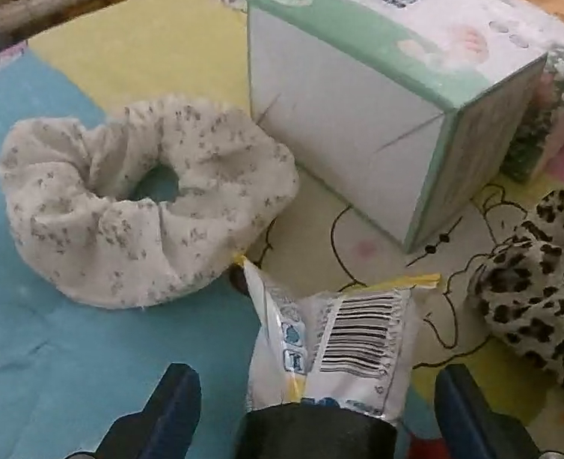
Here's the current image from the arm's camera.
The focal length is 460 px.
Q1. Looking at this photo, is the point at (243, 51) farther from the camera than the point at (246, 242)? Answer yes or no.
A1. yes

Q2. Give me the depth of the point at (277, 239). Roughly is fine. Use a full sentence.
A2. By my estimate, the point at (277, 239) is 163mm from the camera.

Q3. For this image, determine the depth of the point at (431, 9). Roughly is fine. Use a full sentence.
A3. From the lens, the point at (431, 9) is about 144mm away.

Q4. I need the depth offset of the point at (217, 27) relative to the point at (101, 278), please. Roughly is fine. Use a full sentence.
A4. Compared with the point at (101, 278), the point at (217, 27) is farther from the lens by 123mm.

